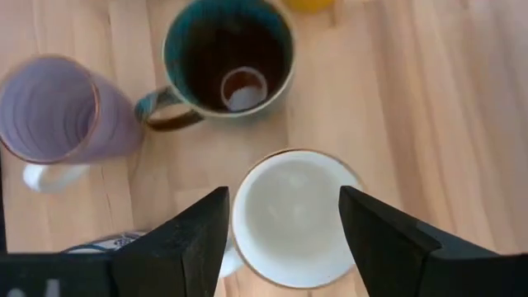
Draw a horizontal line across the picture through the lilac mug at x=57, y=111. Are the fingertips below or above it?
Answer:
below
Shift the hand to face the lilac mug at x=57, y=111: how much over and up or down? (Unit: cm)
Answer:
left: 20.4 centimeters, up: 0.1 centimeters
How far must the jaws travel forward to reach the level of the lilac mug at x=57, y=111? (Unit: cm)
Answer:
15.1 centimeters
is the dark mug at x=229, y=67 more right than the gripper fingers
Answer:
no
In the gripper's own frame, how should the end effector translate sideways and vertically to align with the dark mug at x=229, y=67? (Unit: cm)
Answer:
left: 4.5 centimeters, up: 3.8 centimeters
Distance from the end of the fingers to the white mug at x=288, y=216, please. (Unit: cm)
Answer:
7.1 centimeters
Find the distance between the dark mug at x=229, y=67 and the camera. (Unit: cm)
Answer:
28.3 centimeters
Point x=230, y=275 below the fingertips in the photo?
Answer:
yes
